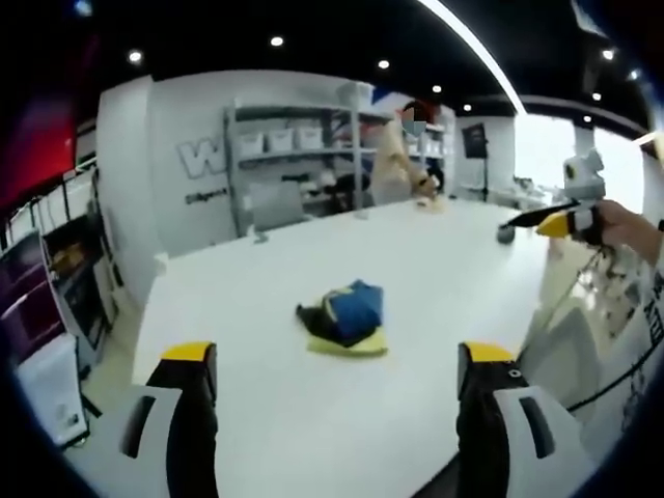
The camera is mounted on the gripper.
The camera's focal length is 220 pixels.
What's the depth of the white bench near <436, 259> in this frame?
a. 0.73 m
b. 1.15 m

a

What's the depth of the spot at pixel <212, 200> in this frame?
a. 3.43 m
b. 1.62 m
c. 4.99 m
d. 2.36 m

d

What's the depth of the garment near <344, 313> in this frame?
a. 1.72 m
b. 1.07 m
c. 0.67 m
d. 0.42 m

d

